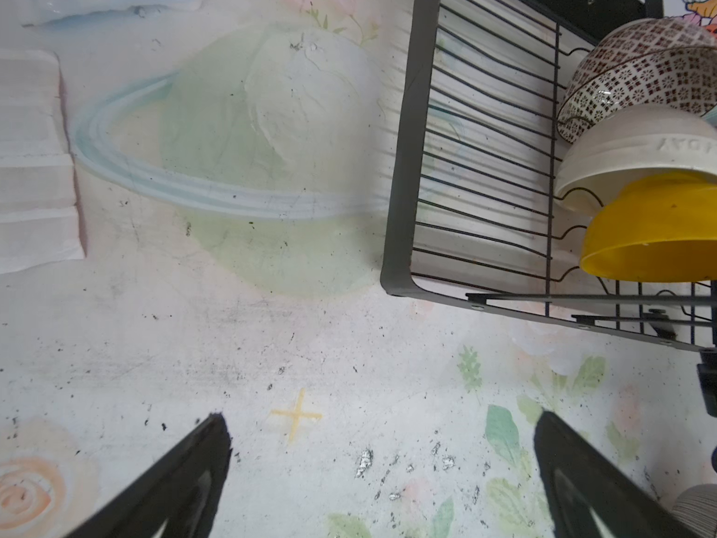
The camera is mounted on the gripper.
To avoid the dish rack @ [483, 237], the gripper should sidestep left.
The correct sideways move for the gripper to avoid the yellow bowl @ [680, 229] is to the left.
